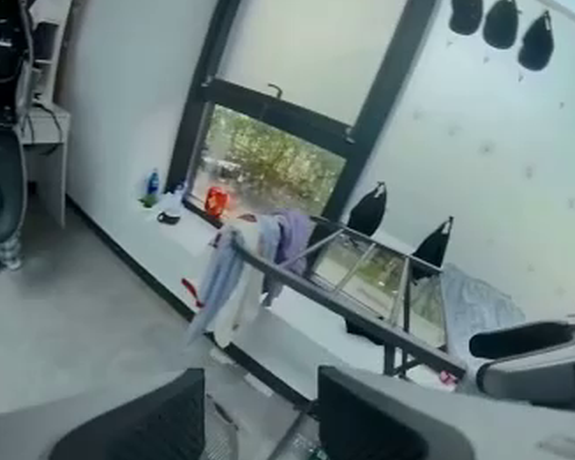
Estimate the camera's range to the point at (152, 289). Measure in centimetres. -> 133.2 centimetres
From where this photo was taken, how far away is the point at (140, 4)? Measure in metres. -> 0.982 metres
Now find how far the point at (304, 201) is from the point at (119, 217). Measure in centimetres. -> 103.1 centimetres
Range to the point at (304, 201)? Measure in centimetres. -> 127.3 centimetres
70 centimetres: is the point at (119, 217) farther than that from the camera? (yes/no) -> yes
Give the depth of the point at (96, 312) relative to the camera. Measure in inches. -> 41.2 inches
